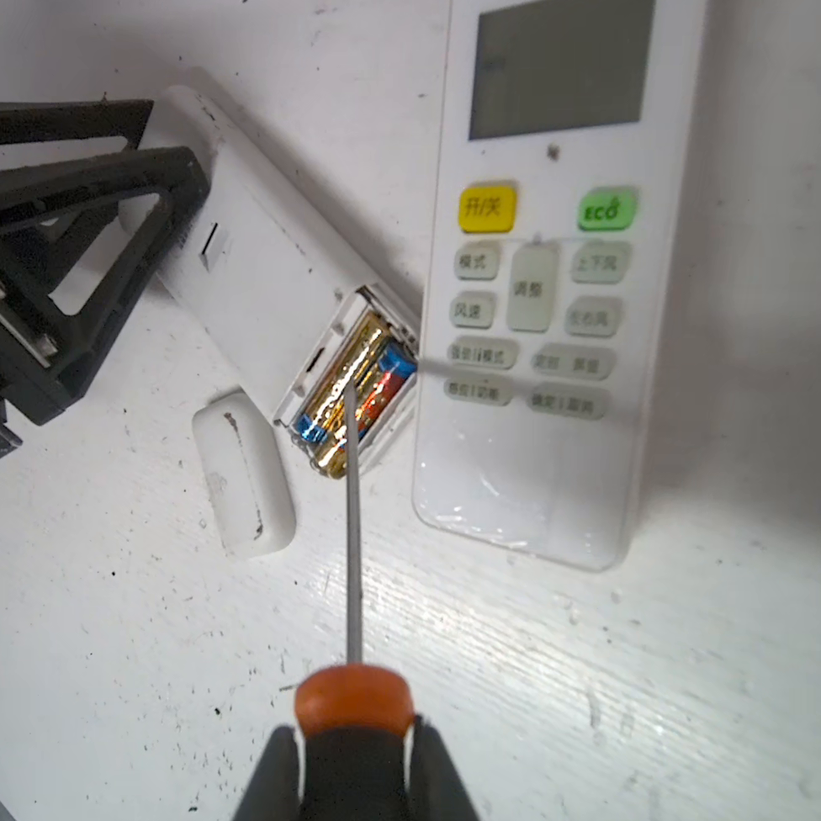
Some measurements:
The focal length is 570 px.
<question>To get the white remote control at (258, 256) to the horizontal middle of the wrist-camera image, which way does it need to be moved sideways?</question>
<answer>Right.</answer>
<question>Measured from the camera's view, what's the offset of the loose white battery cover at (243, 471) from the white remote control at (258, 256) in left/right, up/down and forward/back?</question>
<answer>0.9 centimeters left; 6.2 centimeters down; 2.5 centimeters forward.</answer>
